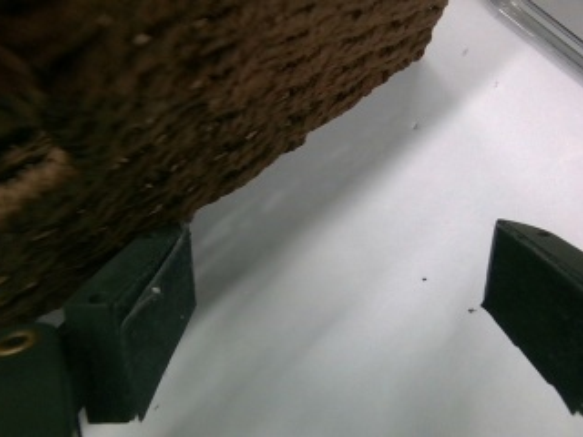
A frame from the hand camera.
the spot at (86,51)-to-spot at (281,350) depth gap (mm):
71
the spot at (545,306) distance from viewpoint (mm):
74
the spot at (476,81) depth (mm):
182
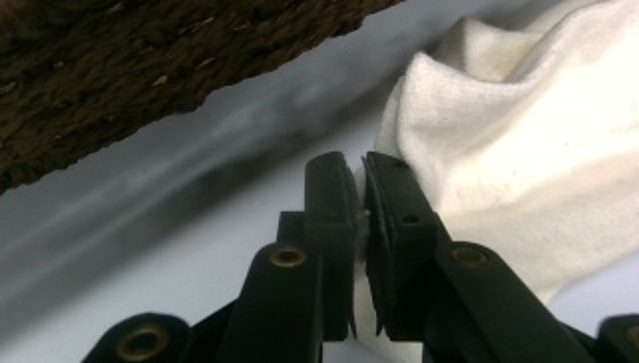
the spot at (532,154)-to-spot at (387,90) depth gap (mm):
32
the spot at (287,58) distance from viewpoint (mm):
122
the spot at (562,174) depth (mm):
102
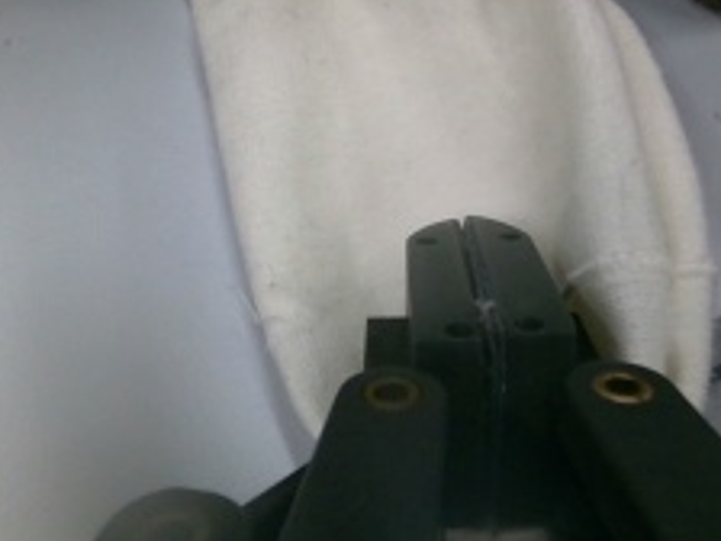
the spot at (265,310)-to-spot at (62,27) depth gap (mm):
61
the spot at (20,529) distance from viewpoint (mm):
111
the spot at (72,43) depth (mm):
161
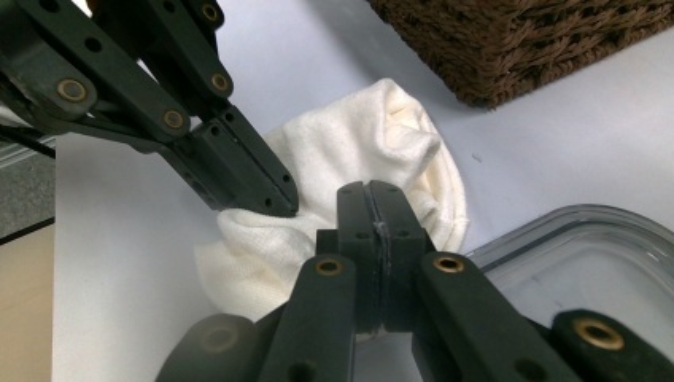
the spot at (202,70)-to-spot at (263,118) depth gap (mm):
66
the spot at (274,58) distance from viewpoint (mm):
191
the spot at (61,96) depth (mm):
73
